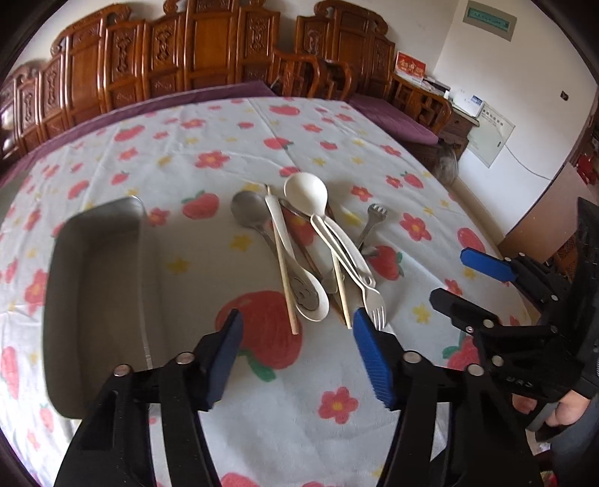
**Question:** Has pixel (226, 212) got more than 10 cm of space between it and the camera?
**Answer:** yes

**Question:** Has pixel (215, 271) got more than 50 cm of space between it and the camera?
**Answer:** no

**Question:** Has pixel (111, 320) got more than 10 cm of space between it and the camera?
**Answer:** yes

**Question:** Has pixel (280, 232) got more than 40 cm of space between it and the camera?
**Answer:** no

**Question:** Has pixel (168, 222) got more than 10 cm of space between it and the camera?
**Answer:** yes

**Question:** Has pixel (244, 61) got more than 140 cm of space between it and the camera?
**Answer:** no

